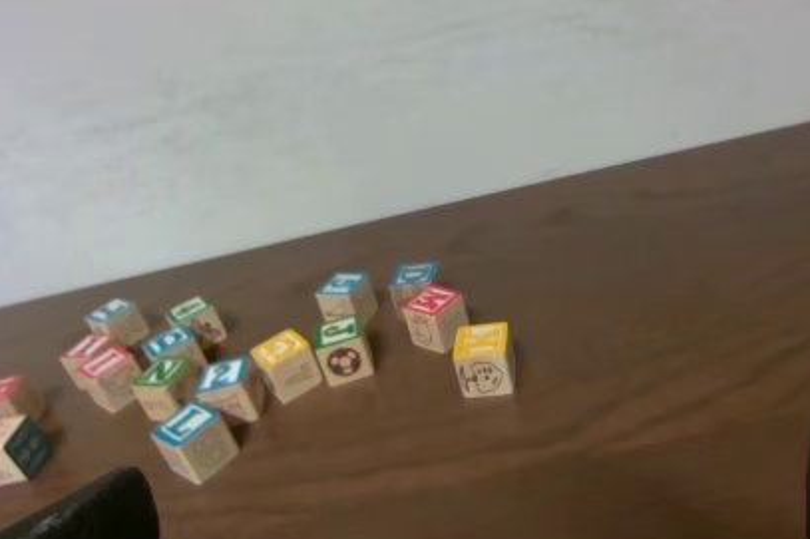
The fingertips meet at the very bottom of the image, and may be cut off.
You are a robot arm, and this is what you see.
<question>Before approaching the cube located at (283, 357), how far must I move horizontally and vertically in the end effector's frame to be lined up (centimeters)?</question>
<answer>left 11.6; down 13.2</answer>
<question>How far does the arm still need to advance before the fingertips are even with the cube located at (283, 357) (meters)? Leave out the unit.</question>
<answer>0.270</answer>
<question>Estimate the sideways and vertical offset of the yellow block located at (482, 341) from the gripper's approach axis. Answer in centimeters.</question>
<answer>right 0.6; down 10.9</answer>
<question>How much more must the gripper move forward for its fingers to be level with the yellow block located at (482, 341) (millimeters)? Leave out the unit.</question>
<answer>250</answer>
